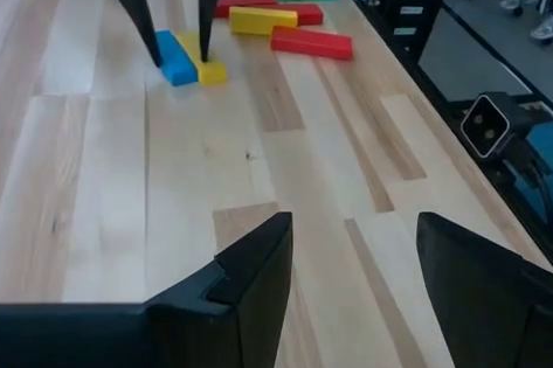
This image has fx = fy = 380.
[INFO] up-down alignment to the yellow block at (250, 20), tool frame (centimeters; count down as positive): -6.3
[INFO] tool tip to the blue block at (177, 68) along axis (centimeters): 26.1
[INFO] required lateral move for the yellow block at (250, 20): left
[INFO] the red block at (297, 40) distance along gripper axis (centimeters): 33.8
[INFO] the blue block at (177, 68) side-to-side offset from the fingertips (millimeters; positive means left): 146
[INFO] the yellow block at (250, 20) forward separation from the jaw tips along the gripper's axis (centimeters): 35.5
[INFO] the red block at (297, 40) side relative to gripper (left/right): left
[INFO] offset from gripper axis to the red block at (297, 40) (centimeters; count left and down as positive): 3.9, -4.2
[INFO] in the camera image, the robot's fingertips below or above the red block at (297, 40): below
